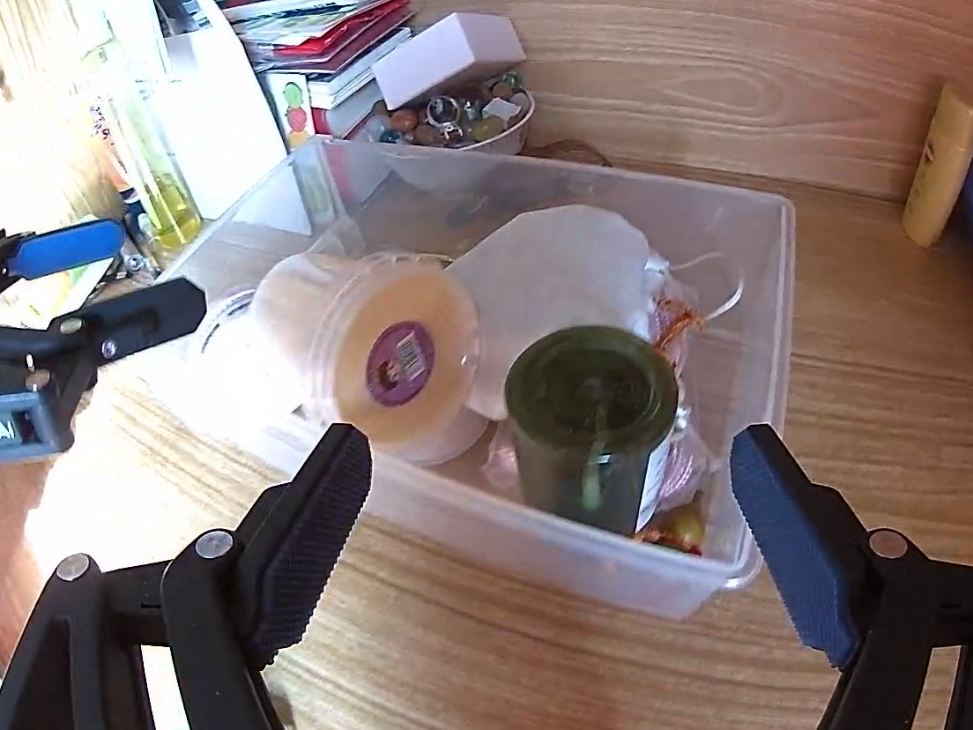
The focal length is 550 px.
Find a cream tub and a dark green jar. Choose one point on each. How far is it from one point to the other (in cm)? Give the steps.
Cream tub: at (380, 350), depth ≈ 16.2 cm
Dark green jar: at (591, 412), depth ≈ 12.0 cm
Difference across the image ≈ 6.2 cm
Depth difference = 16.2 - 12.0 = 4.2 cm
Distance = √(difference across the image² + depth difference²) = √(6.2² + 4.2²) = 7.5 cm
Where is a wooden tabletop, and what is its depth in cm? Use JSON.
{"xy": [865, 324], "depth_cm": 25.2}
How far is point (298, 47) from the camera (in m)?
0.266
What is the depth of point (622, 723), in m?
0.139
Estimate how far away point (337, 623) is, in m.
0.169
